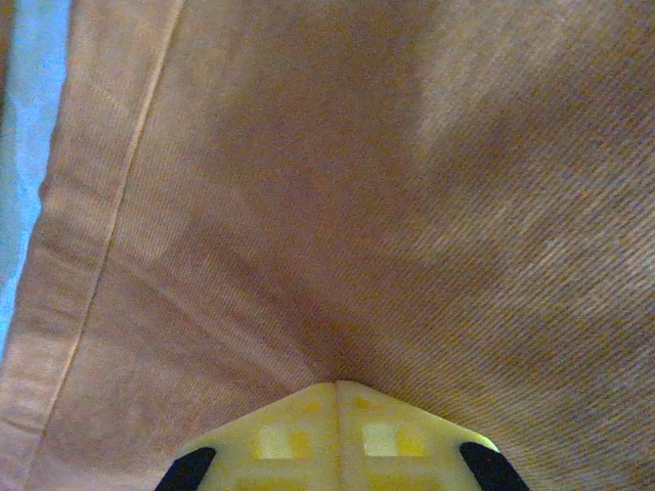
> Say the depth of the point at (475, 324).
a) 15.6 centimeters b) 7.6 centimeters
b)
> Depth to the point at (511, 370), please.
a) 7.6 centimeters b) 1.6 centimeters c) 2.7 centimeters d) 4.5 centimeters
a)
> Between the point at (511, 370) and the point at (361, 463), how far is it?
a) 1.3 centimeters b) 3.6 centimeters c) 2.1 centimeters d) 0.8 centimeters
b)
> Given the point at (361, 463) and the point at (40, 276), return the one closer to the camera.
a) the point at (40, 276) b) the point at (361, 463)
b)
